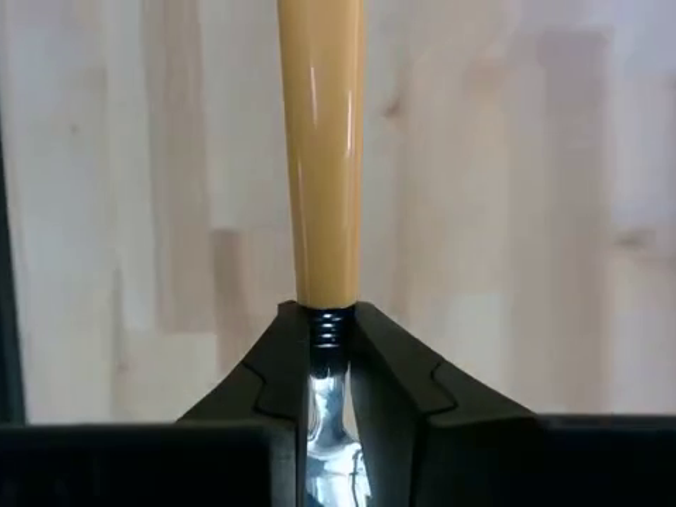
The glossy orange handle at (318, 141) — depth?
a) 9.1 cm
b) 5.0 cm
a
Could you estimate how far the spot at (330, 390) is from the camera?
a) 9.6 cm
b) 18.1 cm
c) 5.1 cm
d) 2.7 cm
a
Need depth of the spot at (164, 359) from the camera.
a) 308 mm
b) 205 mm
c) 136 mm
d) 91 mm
b
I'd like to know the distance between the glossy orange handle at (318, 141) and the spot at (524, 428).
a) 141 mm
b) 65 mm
b
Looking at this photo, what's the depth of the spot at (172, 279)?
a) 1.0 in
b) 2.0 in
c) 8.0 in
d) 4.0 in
c
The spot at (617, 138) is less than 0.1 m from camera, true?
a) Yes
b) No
b
